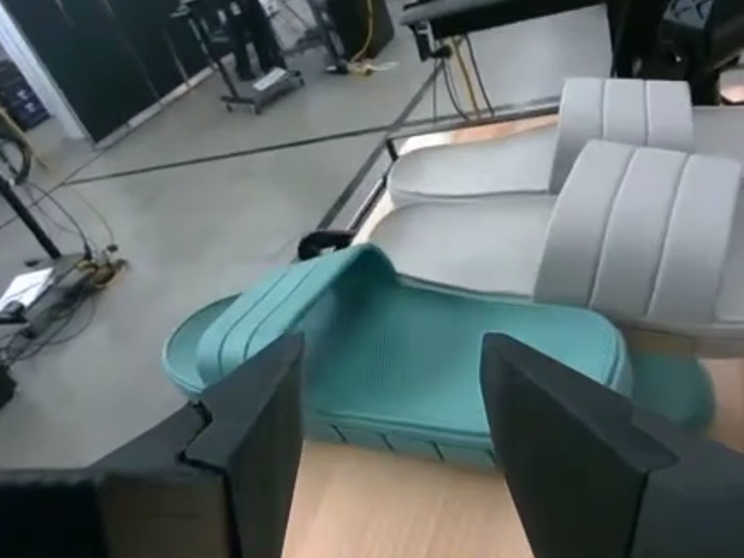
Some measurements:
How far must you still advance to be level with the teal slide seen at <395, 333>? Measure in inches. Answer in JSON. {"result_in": 6.6}
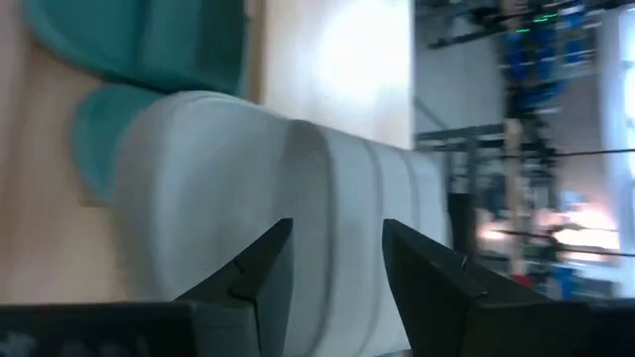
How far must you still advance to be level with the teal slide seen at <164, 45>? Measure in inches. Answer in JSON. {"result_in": 5.5}
